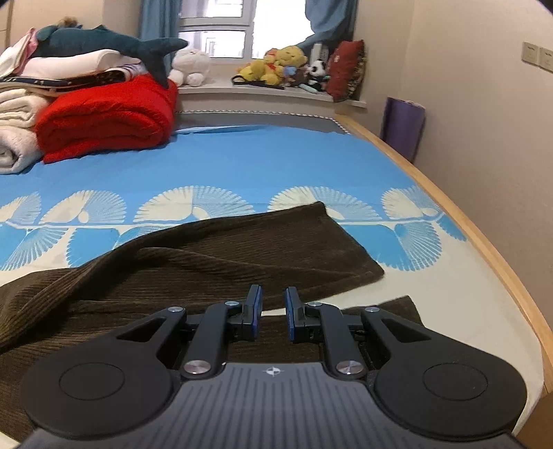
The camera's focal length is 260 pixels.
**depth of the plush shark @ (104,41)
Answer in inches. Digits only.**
25.8

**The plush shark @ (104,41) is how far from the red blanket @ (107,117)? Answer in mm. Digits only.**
411

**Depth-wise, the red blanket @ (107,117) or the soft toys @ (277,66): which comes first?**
red blanket

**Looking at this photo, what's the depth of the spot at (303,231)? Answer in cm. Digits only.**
52.7

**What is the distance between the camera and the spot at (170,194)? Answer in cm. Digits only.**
59.9

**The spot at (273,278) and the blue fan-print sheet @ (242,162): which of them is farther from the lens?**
blue fan-print sheet @ (242,162)

